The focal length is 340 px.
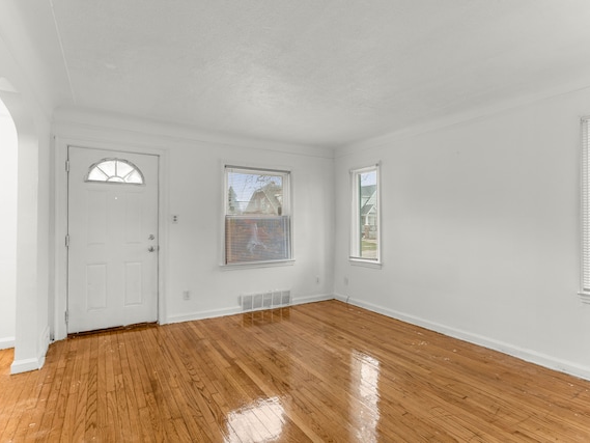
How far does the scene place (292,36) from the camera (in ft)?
7.44

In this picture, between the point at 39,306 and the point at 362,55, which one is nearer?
the point at 362,55

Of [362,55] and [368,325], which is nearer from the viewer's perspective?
[362,55]

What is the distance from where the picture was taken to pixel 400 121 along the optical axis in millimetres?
4135

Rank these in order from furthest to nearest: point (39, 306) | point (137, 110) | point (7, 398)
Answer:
point (137, 110) > point (39, 306) > point (7, 398)

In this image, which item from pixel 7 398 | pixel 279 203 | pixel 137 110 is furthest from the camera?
pixel 279 203

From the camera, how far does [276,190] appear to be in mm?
5271

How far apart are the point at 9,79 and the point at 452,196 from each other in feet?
13.1

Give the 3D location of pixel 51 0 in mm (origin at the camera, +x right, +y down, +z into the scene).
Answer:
(-1376, -1249, 1951)

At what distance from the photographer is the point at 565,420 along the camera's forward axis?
2.16 metres

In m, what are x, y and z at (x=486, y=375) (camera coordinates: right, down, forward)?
(1.62, 1.29, 2.82)

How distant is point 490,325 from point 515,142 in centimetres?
185

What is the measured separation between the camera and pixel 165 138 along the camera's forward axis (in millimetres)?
4362

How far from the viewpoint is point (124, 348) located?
3.50 meters

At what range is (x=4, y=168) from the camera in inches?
141

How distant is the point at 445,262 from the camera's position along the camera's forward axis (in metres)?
3.91

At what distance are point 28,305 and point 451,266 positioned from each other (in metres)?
4.17

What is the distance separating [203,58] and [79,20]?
790mm

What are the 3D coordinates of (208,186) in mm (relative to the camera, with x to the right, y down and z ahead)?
(-1170, -481, 4650)

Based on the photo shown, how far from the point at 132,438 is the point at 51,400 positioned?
89cm

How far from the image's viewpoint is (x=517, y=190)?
10.5 ft

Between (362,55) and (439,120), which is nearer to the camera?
(362,55)

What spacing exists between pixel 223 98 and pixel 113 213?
1.97 metres
